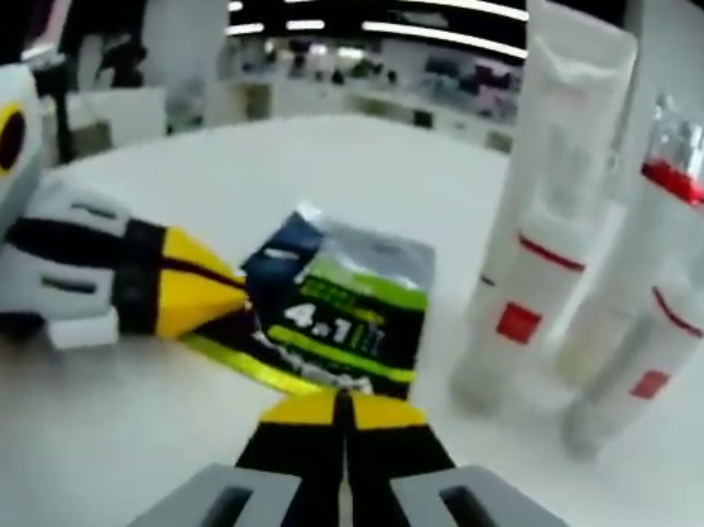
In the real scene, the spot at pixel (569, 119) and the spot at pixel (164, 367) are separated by 8.9 in, point to point.
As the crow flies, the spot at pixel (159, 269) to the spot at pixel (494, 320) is 5.9 in.
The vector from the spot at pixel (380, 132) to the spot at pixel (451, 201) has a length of 16.6 in.
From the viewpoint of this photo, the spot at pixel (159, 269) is 5.2 in away.
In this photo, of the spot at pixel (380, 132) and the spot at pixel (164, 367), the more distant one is the spot at pixel (380, 132).
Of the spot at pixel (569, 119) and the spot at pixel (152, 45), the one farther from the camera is the spot at pixel (152, 45).
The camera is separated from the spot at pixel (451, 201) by 15.0 in.
